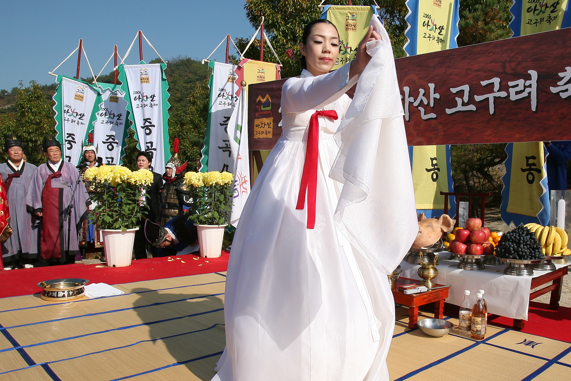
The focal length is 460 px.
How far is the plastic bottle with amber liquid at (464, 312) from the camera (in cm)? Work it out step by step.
Edges: (468, 289), (462, 334)
Real size ≈ 33.8 cm
Size in pixels = √((468 - 462)² + (334 - 289)²) = 45 px
Depth = focal length · real size / size in pixels = 460 · 33.8 / 45 = 345.5 cm
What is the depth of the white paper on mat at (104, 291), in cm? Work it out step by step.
Edges: (85, 294), (120, 290)
Real size ≈ 33.7 cm
Size in pixels = √((120 - 85)² + (294 - 290)²) = 35 px
Depth = focal length · real size / size in pixels = 460 · 33.7 / 35 = 442.9 cm
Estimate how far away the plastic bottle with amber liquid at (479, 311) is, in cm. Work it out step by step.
Edges: (481, 289), (477, 339)
Real size ≈ 36.7 cm
Size in pixels = √((481 - 477)² + (339 - 289)²) = 50 px
Depth = focal length · real size / size in pixels = 460 · 36.7 / 50 = 337.6 cm
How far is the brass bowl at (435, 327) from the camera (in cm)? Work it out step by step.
Edges: (417, 321), (452, 325)
Real size ≈ 25.7 cm
Size in pixels = √((452 - 417)² + (325 - 321)²) = 35 px
Depth = focal length · real size / size in pixels = 460 · 25.7 / 35 = 337.8 cm
